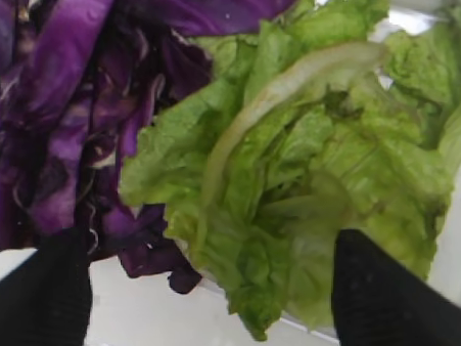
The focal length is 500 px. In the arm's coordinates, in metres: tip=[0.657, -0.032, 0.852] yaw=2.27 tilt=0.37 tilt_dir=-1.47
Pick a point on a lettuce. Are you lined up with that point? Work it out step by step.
Lettuce: pixel (321, 176)
Where the gripper would land: (249, 214)
Gap right in the image ≈ 0.021 m
Gap up in the image ≈ 0.011 m
Image right, in the arm's axes = (cos(yaw), sin(yaw)) = (cos(2.27), sin(2.27)) = (-0.644, 0.765)
Image up, in the arm's axes = (-sin(yaw), cos(yaw)) = (-0.765, -0.644)
Move = gap right · image right + gap up · image up = 0.021 · (-0.644, 0.765) + 0.011 · (-0.765, -0.644) = (-0.022, 0.009) m
New position = tip + move = (0.657, -0.032) + (-0.022, 0.009) = (0.635, -0.023) m
Length of the move = √((-0.022)² + 0.009²) = 0.024 m
Lined up (within 0.02 m)? 0.024 ≥ 0.02, so no
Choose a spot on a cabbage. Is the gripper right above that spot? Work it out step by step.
Cabbage: pixel (56, 74)
Where the gripper would land: (249, 214)
Gap right in the image ≈ -0.070 m
Gap up in the image ≈ 0.042 m
Image right, in the arm's axes = (cos(yaw), sin(yaw)) = (cos(2.27), sin(2.27)) = (-0.644, 0.765)
Image up, in the arm's axes = (-sin(yaw), cos(yaw)) = (-0.765, -0.644)
Move = gap right · image right + gap up · image up = -0.070 · (-0.644, 0.765) + 0.042 · (-0.765, -0.644) = (0.013, -0.081) m
New position = tip + move = (0.657, -0.032) + (0.013, -0.081) = (0.670, -0.113) m
Length of the move = √(0.013² + (-0.081)²) = 0.082 m
Lined up (within 0.02 m)? 0.082 ≥ 0.02, so no
